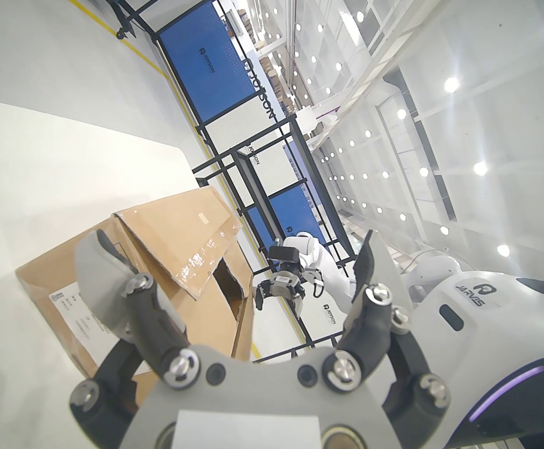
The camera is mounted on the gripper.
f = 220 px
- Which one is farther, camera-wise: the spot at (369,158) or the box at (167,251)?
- The spot at (369,158).
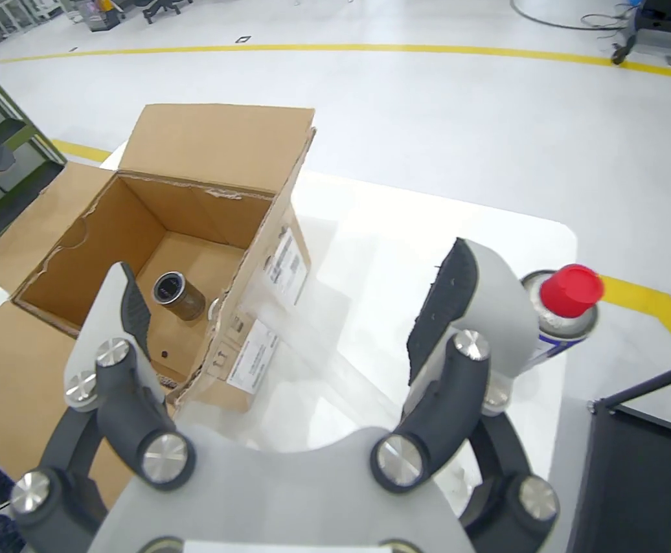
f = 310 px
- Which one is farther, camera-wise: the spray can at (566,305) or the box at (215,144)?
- The box.
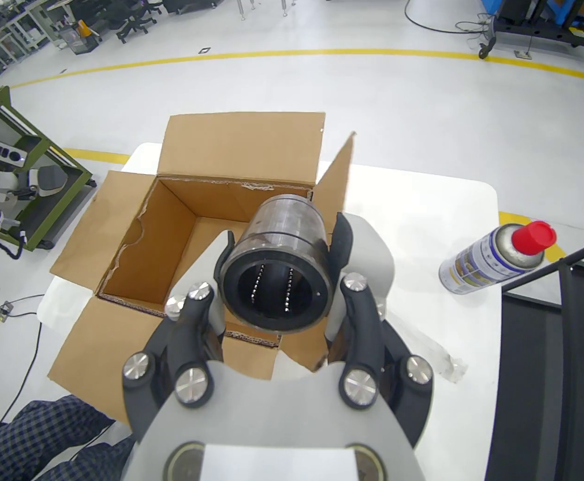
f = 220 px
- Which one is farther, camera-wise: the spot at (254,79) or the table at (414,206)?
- The spot at (254,79).
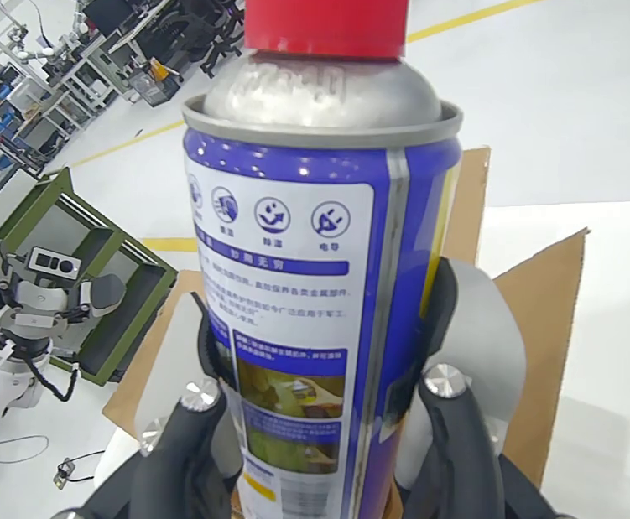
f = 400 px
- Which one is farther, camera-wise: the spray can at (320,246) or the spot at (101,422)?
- The spot at (101,422).
